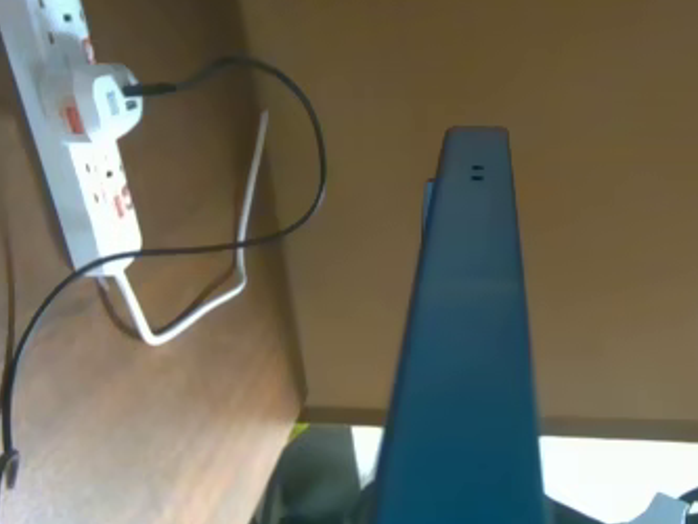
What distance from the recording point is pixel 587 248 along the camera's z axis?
0.855 meters

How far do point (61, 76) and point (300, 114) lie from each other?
1.423 feet

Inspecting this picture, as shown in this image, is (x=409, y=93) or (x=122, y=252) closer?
(x=122, y=252)

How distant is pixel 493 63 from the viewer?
0.803m

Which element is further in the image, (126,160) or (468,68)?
(468,68)

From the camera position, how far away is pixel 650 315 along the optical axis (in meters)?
0.868

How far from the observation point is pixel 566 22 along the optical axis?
0.764 meters

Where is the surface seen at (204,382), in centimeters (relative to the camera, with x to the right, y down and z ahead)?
(-14.6, 12.6, 74.3)

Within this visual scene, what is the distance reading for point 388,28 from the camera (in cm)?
82.2

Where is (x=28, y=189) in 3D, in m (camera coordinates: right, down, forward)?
(-0.210, -0.048, 0.506)

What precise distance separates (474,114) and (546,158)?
104 mm

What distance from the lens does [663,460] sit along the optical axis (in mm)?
2461

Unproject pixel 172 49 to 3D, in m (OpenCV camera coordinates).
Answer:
(-0.163, -0.203, 0.703)

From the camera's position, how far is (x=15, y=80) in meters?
0.499

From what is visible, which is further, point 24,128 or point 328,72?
point 328,72

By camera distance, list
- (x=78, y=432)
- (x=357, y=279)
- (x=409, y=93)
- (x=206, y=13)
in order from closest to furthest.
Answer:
1. (x=78, y=432)
2. (x=206, y=13)
3. (x=409, y=93)
4. (x=357, y=279)

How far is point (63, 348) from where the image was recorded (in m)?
0.533

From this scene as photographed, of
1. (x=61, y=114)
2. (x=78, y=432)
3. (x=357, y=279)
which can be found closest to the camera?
(x=61, y=114)

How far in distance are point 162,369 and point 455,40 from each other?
0.488 meters

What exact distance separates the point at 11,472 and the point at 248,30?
58.0 centimetres

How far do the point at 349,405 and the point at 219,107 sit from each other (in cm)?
49.1

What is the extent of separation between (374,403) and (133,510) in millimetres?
486

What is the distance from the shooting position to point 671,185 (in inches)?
31.42
